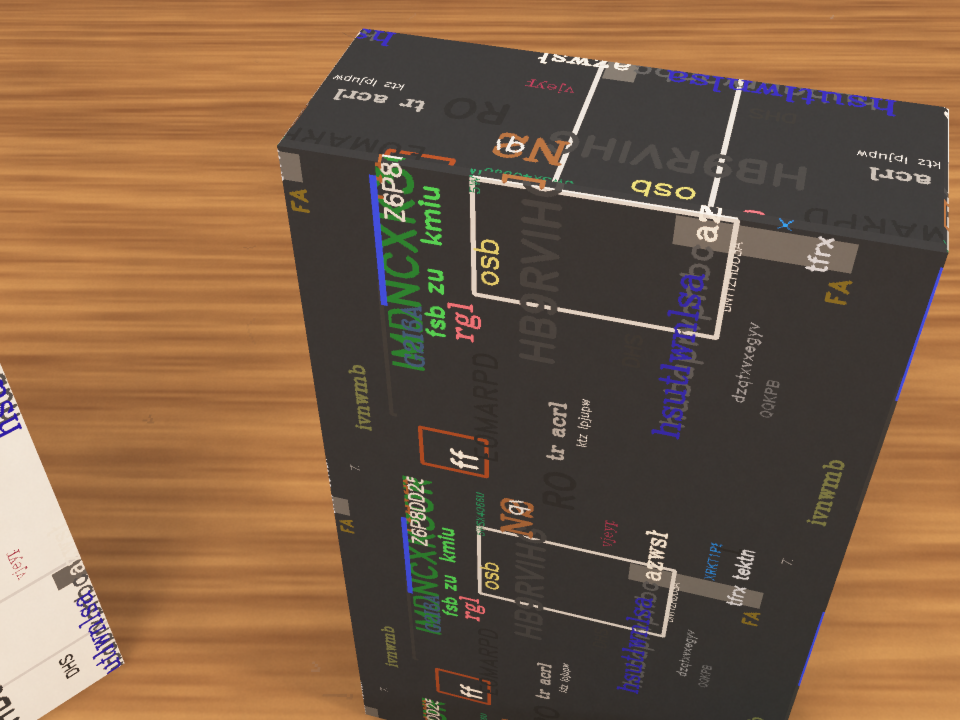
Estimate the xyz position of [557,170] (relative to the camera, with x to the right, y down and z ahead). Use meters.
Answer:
(0.011, -0.026, 0.162)

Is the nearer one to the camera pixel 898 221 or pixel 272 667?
pixel 898 221

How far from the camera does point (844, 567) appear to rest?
1.022 ft

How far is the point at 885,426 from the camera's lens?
0.566 ft

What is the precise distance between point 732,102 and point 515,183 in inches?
1.49

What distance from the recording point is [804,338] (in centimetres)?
16.5

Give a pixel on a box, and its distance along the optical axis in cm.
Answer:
(600, 368), 18.1 cm

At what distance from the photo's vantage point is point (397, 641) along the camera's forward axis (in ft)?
0.833

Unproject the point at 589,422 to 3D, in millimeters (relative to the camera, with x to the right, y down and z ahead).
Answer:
(18, 10, 190)

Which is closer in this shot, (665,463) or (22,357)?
(665,463)

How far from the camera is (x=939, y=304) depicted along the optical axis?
0.386m

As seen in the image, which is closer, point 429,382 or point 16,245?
point 429,382

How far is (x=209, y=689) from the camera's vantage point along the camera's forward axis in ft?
0.943

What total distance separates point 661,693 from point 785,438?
3.22 inches

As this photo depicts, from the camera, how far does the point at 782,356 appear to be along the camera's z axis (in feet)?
0.554

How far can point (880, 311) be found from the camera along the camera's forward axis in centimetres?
15.9

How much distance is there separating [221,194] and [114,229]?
0.134 ft

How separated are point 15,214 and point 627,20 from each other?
0.899ft
